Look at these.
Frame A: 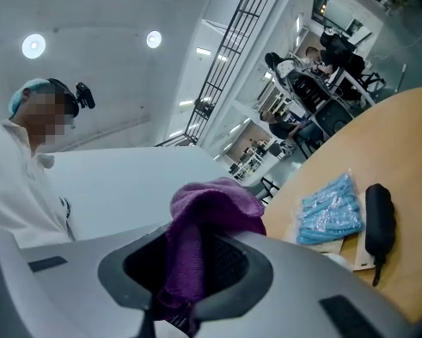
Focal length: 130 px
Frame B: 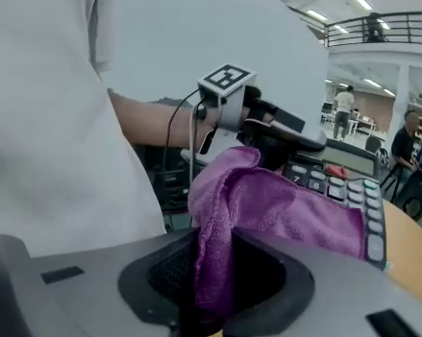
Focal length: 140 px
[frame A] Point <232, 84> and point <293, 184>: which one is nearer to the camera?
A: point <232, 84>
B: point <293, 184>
B
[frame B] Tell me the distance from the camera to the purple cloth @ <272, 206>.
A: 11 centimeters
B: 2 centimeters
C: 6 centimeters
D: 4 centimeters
A
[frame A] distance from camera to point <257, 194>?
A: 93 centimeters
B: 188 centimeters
B
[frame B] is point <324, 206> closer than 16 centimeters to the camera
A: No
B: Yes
B
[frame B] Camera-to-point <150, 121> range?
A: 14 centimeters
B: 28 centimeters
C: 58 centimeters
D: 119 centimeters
B
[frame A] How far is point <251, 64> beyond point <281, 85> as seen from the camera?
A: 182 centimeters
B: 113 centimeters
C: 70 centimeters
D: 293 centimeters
A
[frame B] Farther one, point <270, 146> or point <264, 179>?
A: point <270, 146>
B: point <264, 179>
A
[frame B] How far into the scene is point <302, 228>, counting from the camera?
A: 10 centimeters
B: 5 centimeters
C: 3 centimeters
A
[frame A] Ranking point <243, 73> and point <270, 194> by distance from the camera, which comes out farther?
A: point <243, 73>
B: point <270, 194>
A
